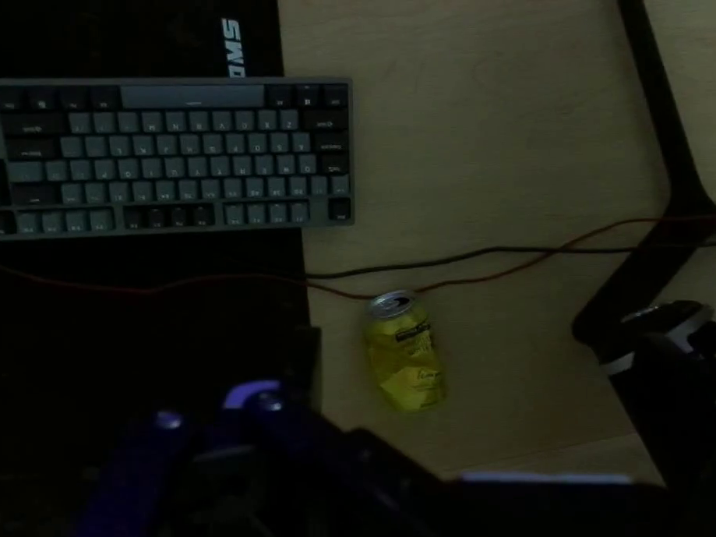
How wide is the can where the fingers would close on it in centimetres?
approximately 7.1 cm

What length does the can have in centimetres?
approximately 12.6 cm

